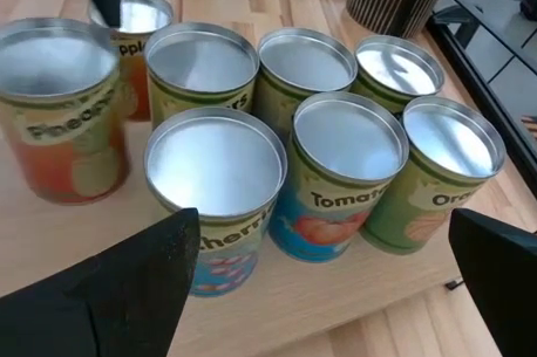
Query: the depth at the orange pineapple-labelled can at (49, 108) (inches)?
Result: 7.7 inches
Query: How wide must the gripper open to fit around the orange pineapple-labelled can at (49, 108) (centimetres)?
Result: 6.8 centimetres
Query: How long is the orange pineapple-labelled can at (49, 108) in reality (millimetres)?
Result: 118 millimetres
